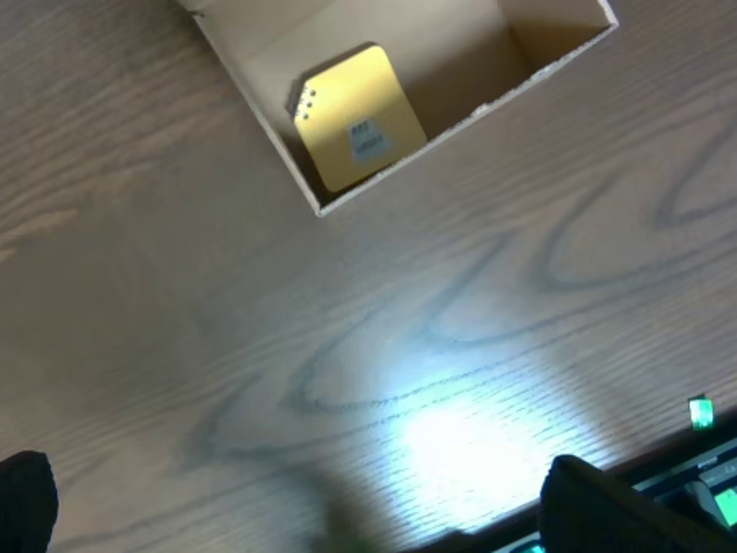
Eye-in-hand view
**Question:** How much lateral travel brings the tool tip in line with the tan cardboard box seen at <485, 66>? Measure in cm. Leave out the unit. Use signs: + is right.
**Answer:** 13.9

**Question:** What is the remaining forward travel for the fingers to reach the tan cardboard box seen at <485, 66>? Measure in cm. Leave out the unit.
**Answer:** 34.5

